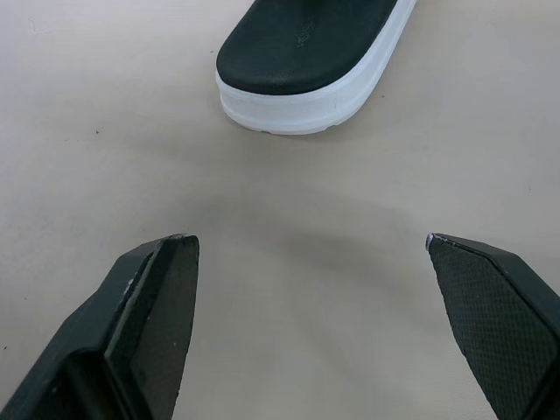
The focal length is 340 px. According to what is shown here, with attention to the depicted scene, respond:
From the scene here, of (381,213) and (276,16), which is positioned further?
(276,16)

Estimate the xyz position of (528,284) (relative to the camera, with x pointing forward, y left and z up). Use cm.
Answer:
(6.6, -4.8, -1.4)

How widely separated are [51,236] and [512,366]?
168 millimetres

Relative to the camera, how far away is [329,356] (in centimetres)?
9.6

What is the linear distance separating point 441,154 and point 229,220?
8.5 cm

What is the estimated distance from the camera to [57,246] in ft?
0.47

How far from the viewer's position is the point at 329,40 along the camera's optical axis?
14.4 cm

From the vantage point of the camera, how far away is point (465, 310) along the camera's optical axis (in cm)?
8.1

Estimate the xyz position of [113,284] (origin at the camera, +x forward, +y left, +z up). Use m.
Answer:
(0.065, 0.032, -0.014)

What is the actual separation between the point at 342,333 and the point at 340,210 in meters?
0.04

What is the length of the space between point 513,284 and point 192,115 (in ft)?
0.48

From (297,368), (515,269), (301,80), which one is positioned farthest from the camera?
(301,80)

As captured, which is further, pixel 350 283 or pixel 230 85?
pixel 230 85

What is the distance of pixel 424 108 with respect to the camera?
0.14 m

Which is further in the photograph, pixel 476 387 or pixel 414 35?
pixel 414 35

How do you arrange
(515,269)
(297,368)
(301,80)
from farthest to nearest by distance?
(301,80) > (297,368) > (515,269)

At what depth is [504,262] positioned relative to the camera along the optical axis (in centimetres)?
7.1

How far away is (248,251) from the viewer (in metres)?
0.12

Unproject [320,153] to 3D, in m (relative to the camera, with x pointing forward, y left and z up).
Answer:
(0.141, -0.017, 0.024)

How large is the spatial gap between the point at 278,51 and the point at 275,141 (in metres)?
0.04

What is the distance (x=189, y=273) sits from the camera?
88mm

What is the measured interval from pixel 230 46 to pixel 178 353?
13.6 cm

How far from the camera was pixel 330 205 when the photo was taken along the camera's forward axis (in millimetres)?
128
